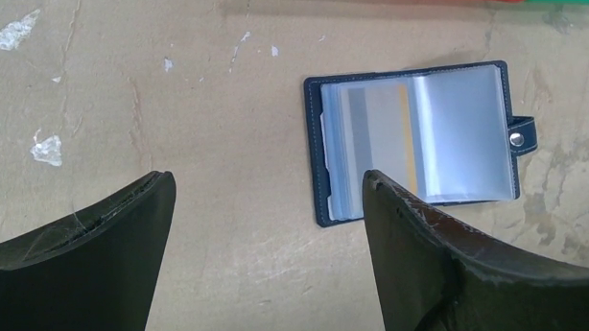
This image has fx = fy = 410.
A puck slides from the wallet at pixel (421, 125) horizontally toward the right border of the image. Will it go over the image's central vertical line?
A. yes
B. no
B
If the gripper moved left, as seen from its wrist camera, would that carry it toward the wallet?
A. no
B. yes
A
